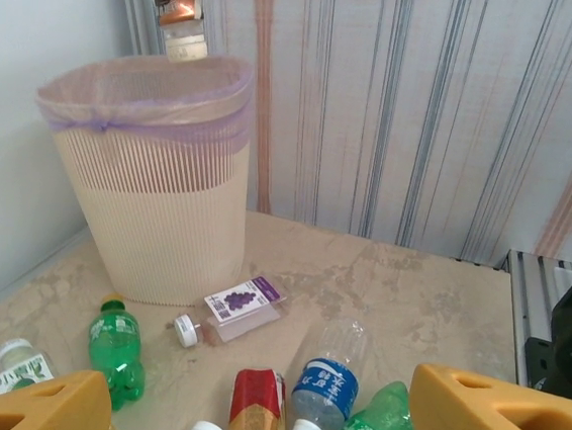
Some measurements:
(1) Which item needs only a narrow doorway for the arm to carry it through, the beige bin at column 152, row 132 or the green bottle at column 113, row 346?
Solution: the green bottle
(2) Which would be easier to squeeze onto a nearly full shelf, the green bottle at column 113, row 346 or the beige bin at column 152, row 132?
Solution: the green bottle
